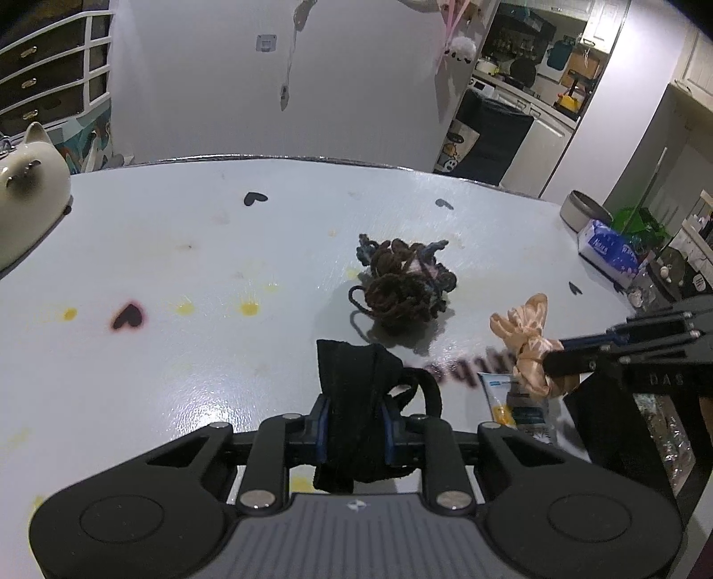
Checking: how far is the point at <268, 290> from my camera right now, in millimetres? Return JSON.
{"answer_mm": 265}
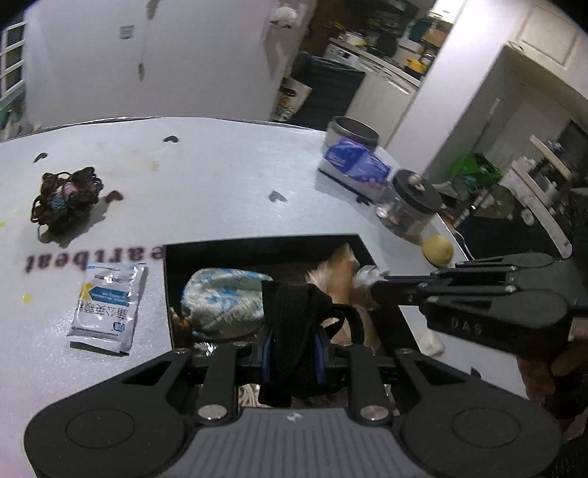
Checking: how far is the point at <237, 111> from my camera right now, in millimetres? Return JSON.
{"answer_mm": 1025}
